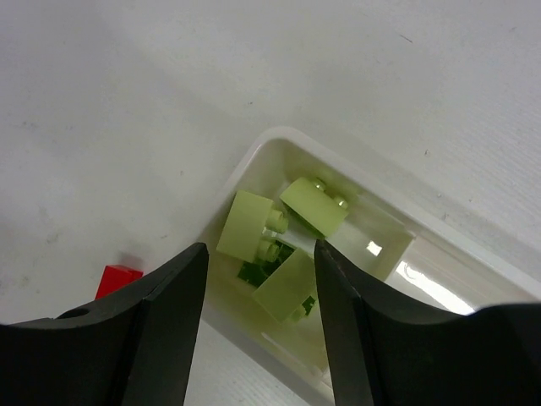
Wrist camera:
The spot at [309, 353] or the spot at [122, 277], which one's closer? The spot at [309, 353]
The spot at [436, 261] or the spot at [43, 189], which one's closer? The spot at [436, 261]
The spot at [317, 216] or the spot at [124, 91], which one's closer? The spot at [317, 216]
